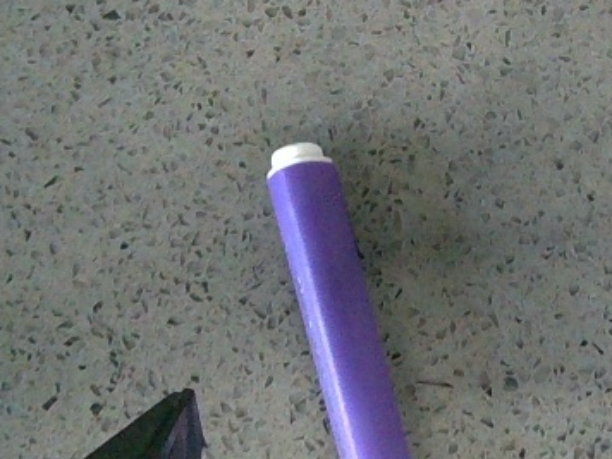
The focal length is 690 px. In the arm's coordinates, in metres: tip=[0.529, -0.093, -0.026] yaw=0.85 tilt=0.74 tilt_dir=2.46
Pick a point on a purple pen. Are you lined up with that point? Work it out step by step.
Purple pen: pixel (303, 181)
Spot straight below the gripper: (450, 422)
Gap right in the image ≈ -0.034 m
Gap up in the image ≈ 0.050 m
Image right, in the arm's axes = (cos(yaw), sin(yaw)) = (cos(0.85), sin(0.85)) = (0.660, 0.751)
Image up, in the arm's axes = (-sin(yaw), cos(yaw)) = (-0.751, 0.660)
Move = gap right × image right + gap up × image up = -0.034 × (0.660, 0.751) + 0.050 × (-0.751, 0.660) = (-0.060, 0.007) m
New position = tip + move = (0.529, -0.093) + (-0.060, 0.007) = (0.469, -0.086) m
Length of the move = √((-0.060)² + 0.007²) = 0.060 m
Lined up (within 0.02 m)? 0.060 ≥ 0.02, so no
